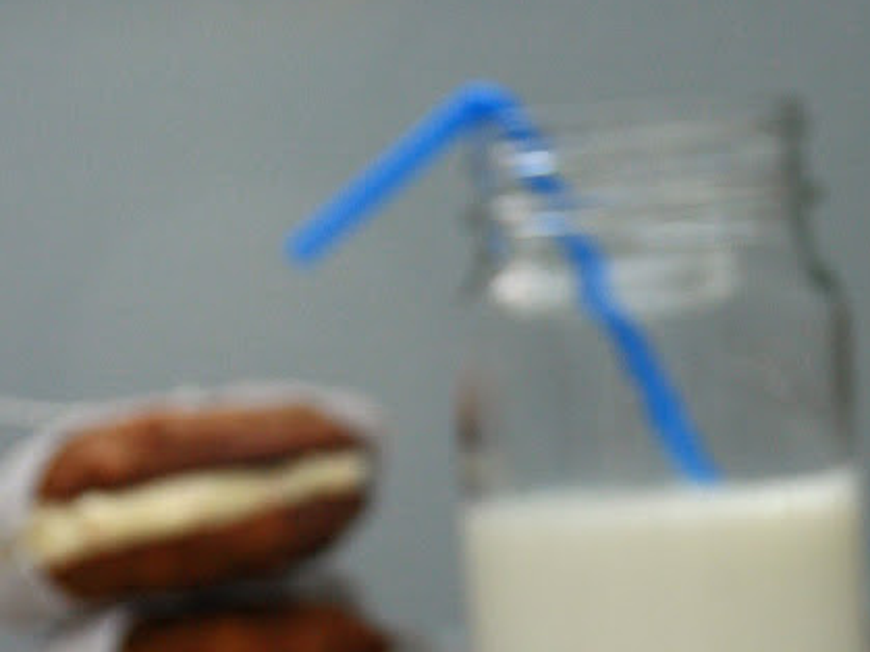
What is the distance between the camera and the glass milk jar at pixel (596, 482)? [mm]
It's roughly 675 millimeters from the lens.
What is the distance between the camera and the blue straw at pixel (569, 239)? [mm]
It's roughly 679 millimeters from the lens.
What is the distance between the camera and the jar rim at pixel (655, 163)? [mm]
It's roughly 675 millimeters from the lens.
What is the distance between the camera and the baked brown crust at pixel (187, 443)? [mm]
It's roughly 695 millimeters from the lens.
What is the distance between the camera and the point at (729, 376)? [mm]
It's roughly 675 millimeters from the lens.
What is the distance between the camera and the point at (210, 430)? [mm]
It's roughly 699 millimeters from the lens.
